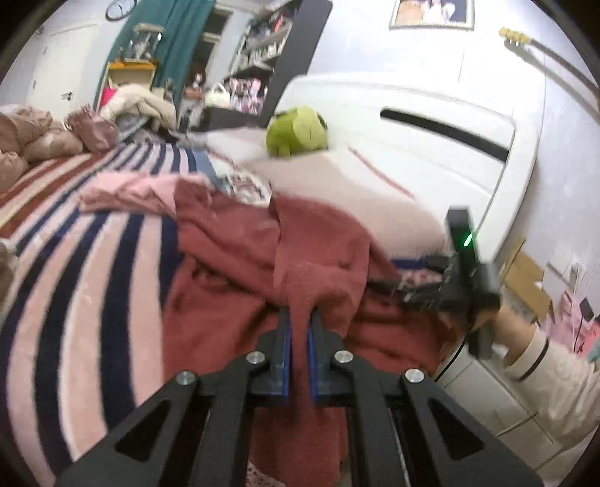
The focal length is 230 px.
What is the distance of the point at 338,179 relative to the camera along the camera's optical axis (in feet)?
2.10

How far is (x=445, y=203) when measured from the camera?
1.950ft

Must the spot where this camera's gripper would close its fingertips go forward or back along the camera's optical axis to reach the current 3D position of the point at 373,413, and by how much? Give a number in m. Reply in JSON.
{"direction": "back", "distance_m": 0.077}

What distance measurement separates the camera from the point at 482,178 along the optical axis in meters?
0.49

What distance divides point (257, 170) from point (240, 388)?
2.542ft

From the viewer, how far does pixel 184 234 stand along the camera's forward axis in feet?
0.89

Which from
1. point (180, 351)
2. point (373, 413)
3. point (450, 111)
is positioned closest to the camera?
point (373, 413)

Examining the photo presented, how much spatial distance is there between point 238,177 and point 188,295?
577mm

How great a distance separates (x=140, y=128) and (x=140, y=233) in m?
1.66

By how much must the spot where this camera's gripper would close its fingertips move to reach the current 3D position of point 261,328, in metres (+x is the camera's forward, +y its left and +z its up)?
(0.076, 0.034, -0.036)

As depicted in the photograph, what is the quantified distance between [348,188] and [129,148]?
1.04 meters

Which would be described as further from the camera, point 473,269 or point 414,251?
point 414,251

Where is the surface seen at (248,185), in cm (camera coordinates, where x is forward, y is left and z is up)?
(64.5, 14.4, 19.7)

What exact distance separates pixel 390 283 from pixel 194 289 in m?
0.22

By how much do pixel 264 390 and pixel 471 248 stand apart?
0.722 feet

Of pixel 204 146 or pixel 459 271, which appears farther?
pixel 204 146

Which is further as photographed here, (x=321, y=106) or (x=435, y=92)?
(x=321, y=106)

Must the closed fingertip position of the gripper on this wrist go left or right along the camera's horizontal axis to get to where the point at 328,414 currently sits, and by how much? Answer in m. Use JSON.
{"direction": "right", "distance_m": 0.020}

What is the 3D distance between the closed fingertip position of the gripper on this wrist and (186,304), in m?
0.12

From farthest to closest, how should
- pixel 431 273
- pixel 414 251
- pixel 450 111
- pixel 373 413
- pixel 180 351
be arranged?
1. pixel 450 111
2. pixel 414 251
3. pixel 431 273
4. pixel 180 351
5. pixel 373 413

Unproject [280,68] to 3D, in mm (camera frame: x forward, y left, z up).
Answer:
(1221, 120, 1286)

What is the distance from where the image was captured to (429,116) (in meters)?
0.60

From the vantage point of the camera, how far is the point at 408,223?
1.359 ft

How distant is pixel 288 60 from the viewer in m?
1.20

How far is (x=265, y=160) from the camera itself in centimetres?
78.6

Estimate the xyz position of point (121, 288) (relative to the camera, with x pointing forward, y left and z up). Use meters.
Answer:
(0.193, 0.190, -0.038)

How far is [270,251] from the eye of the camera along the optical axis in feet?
0.98
